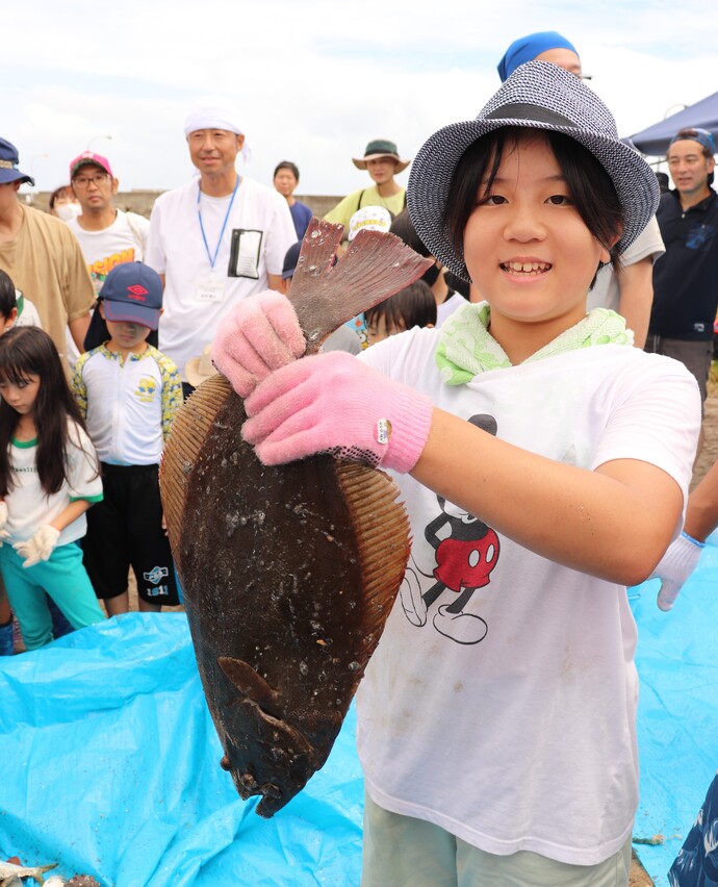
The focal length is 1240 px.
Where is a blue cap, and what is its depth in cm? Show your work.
Position in the image: (531, 50)
Edge pixels: (496, 66), (564, 36)
Apparent span = sqrt((564 - 496)^2 + (66 - 36)^2) = 74 px
Actual span: about 14.9 cm
Depth = focal length * actual span / apparent span = 1240 * 14.9 / 74 = 249.7 cm
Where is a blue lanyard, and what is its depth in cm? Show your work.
Position in the image: (223, 224)
Edge pixels: (211, 269), (237, 176)
Apparent span = sqrt((237 - 211)^2 + (269 - 176)^2) = 97 px
Actual span: about 24.6 cm
Depth = focal length * actual span / apparent span = 1240 * 24.6 / 97 = 314.5 cm
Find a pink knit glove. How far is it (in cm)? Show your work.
Position in the image: (337, 413)
Edge pixels: (246, 407), (429, 422)
Apparent span = sqrt((429 - 246)^2 + (422 - 407)^2) = 184 px
Actual span: about 19.7 cm
Depth = focal length * actual span / apparent span = 1240 * 19.7 / 184 = 132.8 cm
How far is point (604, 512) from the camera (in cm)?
129.4
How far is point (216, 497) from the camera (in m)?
1.437
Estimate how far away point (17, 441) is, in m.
2.732
